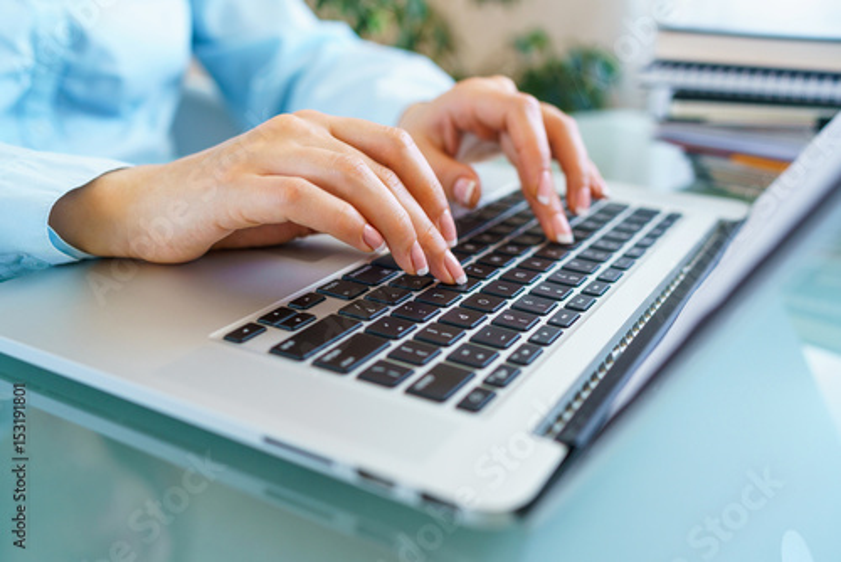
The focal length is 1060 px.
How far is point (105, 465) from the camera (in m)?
0.428
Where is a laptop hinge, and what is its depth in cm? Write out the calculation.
Position in the image: (633, 349)
Opposite edges: (559, 441), (734, 222)
Apparent size = sqrt((734 - 559)^2 + (441 - 222)^2) = 280 px
Actual size ≈ 11.8 cm
Distance from the camera = focal length * actual size / apparent size = 1060 * 11.8 / 280 = 44.7 cm
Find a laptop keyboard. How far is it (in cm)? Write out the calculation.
Position in the image: (466, 313)
Opposite edges: (227, 340), (678, 216)
Apparent size = sqrt((678 - 227)^2 + (340 - 216)^2) = 468 px
Actual size ≈ 21.5 cm
Distance from the camera = focal length * actual size / apparent size = 1060 * 21.5 / 468 = 48.7 cm
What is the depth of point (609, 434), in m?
0.381
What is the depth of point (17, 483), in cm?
42.8
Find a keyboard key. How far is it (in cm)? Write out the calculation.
Position in the image: (317, 337)
Opposite edges: (271, 352), (360, 322)
Apparent size = sqrt((360 - 271)^2 + (352 - 322)^2) = 94 px
Actual size ≈ 4.0 cm
Distance from the camera = focal length * actual size / apparent size = 1060 * 4.0 / 94 = 45.1 cm
